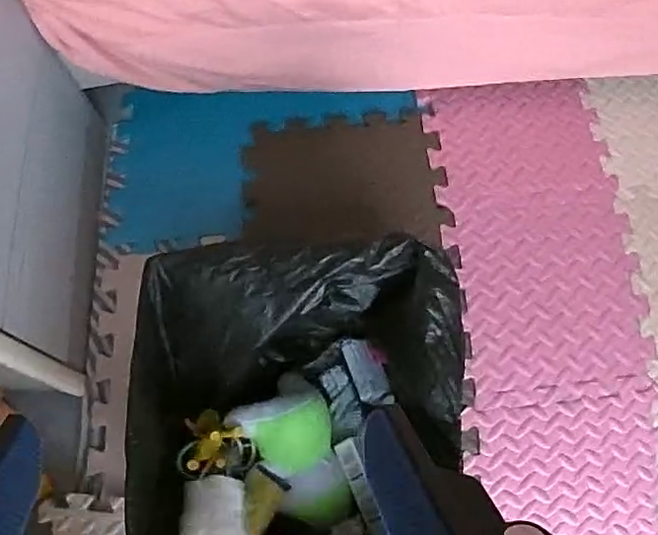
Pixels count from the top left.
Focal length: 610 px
sensor-to-surface at (638,270) distance:
82.1 centimetres.
camera-to-surface at (203,530) distance:
60.5 centimetres.
further back: the surface at (43,161) or the surface at (370,164):
The surface at (370,164).
the surface at (462,156) depth from viewpoint:
89.9 centimetres.
Euclidean the surface at (655,481)–the surface at (389,3):
73.1 centimetres.
